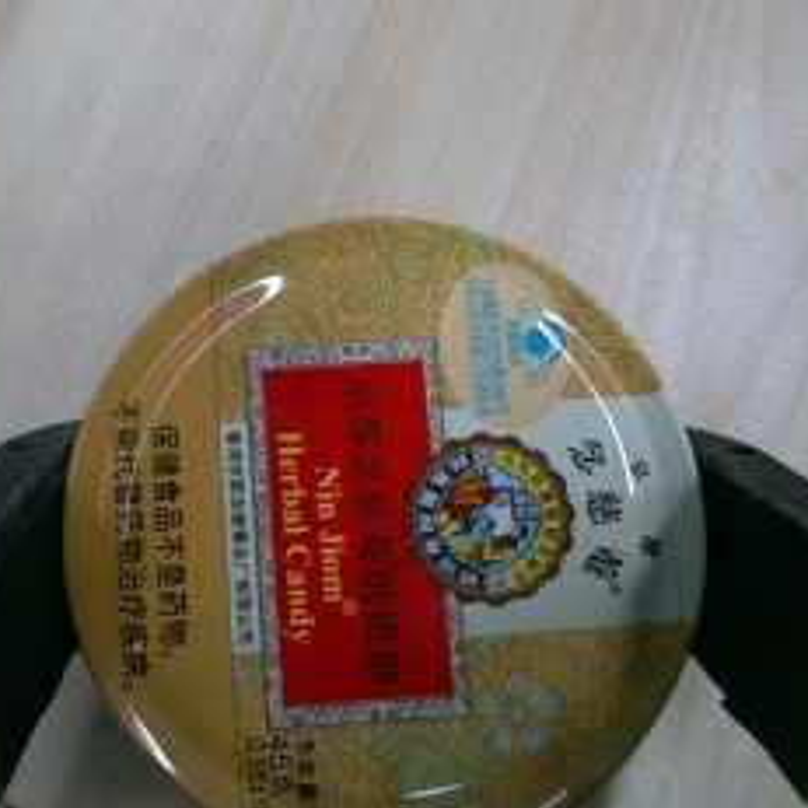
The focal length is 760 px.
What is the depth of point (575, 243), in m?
0.113
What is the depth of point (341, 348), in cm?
7.4
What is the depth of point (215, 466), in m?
0.072
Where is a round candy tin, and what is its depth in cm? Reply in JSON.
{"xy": [386, 515], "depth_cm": 7.2}
